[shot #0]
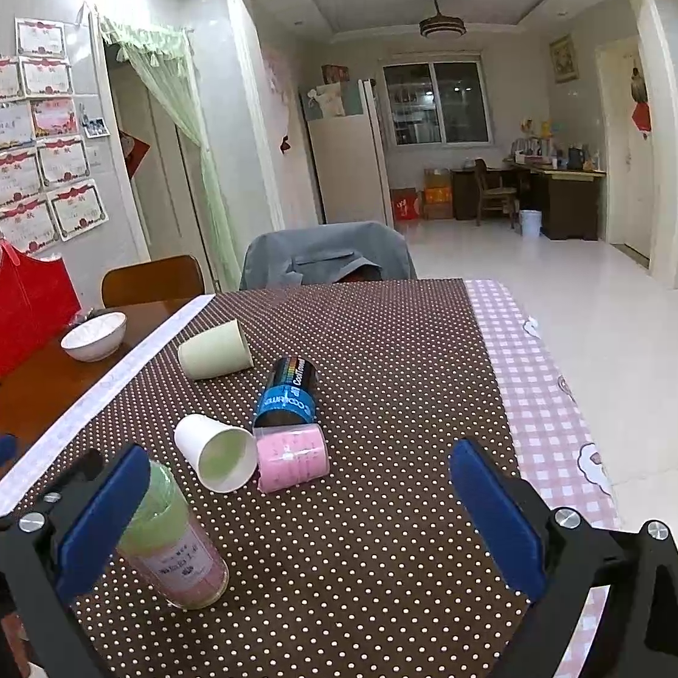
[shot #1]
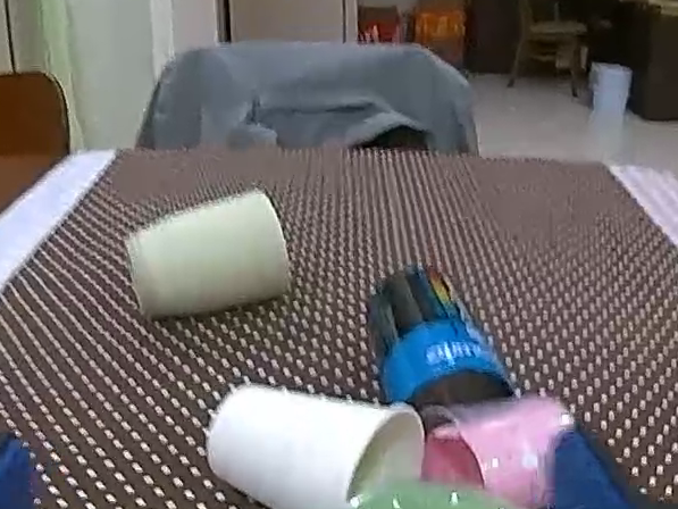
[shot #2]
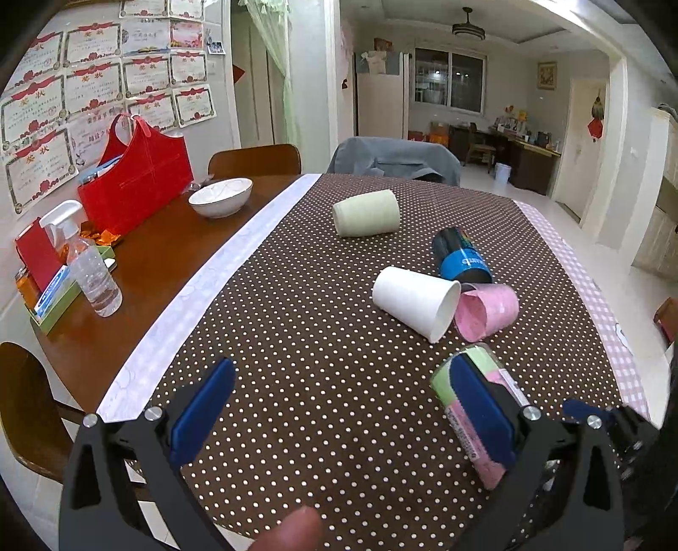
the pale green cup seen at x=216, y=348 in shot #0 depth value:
0.555 metres
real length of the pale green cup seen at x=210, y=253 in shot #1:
0.110 metres
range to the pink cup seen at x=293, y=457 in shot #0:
0.341 metres
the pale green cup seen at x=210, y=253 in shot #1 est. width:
0.076 metres
